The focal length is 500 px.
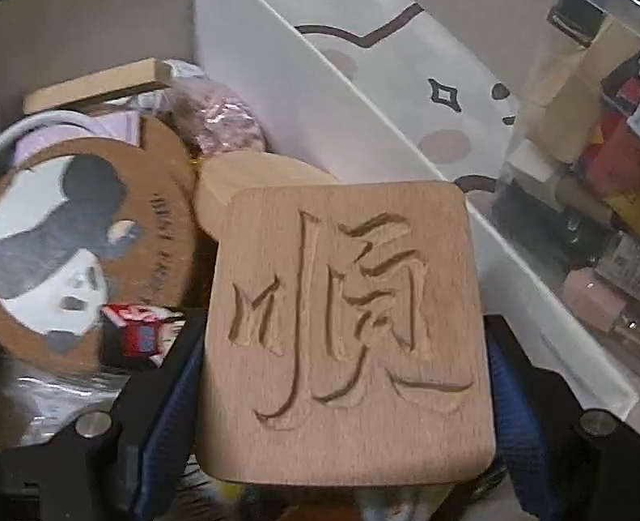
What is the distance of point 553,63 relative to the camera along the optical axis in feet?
0.736

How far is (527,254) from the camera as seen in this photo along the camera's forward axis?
302 millimetres

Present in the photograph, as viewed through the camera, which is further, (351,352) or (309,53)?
(309,53)

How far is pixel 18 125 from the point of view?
0.205 m

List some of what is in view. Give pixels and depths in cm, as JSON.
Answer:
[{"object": "cluttered box", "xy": [264, 23], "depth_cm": 21.0}, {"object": "wooden tile", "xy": [345, 331], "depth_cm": 10.6}]

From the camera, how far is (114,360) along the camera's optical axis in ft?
0.507

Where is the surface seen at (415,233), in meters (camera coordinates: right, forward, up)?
(0.023, 0.116, 0.006)

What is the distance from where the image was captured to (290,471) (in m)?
0.092

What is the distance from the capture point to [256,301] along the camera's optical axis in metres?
0.111

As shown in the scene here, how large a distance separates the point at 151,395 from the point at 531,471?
0.069 meters

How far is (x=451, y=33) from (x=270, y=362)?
379mm

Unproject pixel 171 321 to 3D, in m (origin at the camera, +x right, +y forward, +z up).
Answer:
(-0.050, 0.162, -0.021)

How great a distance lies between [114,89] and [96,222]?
0.080m

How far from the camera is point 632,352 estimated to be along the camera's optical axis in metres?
0.264

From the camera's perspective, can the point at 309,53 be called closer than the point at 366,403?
No

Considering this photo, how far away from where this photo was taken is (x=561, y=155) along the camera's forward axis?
0.771 feet

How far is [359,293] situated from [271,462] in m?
0.041

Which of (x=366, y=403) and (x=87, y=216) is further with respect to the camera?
(x=87, y=216)
